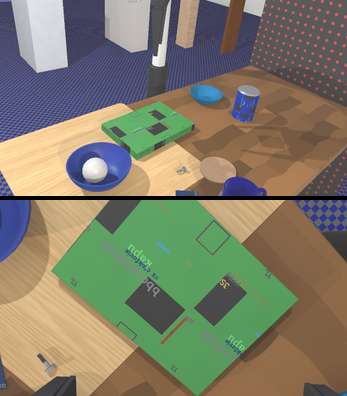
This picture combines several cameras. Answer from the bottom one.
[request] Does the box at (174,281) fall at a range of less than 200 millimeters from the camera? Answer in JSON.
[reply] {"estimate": false}
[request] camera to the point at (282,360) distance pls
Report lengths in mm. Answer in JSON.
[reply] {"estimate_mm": 400}
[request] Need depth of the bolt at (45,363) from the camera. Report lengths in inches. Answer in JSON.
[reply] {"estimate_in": 15.5}
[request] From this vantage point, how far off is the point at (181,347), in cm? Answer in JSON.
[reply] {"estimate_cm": 37.0}
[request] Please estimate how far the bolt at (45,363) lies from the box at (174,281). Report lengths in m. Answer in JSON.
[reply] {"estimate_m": 0.195}
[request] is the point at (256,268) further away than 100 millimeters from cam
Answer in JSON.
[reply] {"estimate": true}
